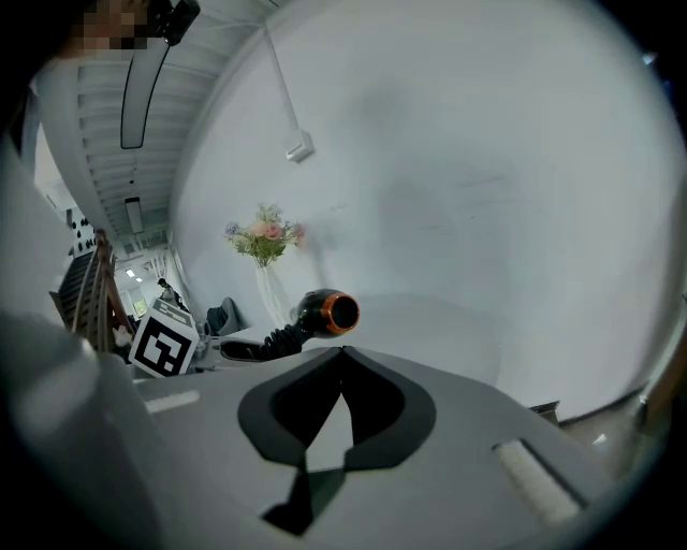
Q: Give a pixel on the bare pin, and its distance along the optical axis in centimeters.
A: not in the image
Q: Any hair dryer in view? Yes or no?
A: yes
